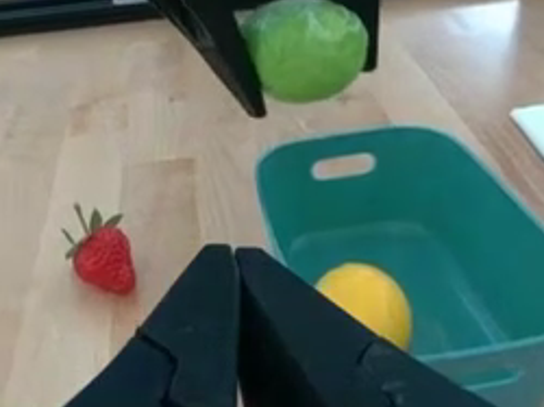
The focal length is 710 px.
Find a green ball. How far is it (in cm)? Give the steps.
Position in the image: (307, 46)
Opposite edges: (255, 66), (363, 26)
Size in the image = sqrt((363 - 255)**2 + (66 - 26)**2) = 115 px
Actual size ~ 4.5 cm
Depth = focal length * actual size / size in the image = 710 * 4.5 / 115 = 27.8 cm
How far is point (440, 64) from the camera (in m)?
0.56
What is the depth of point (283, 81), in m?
0.27
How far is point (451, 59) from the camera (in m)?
0.57
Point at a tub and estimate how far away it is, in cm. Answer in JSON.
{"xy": [497, 253], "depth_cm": 31.1}
